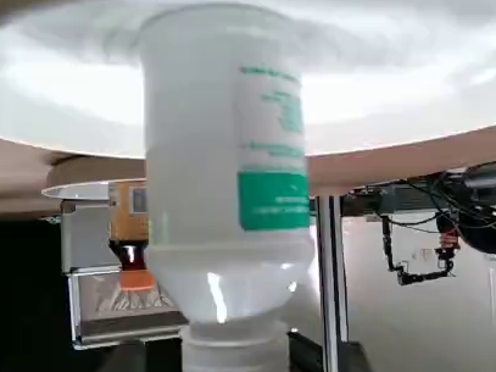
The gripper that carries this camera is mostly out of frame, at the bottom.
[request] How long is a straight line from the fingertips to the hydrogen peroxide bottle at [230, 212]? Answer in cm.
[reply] About 6.7 cm.
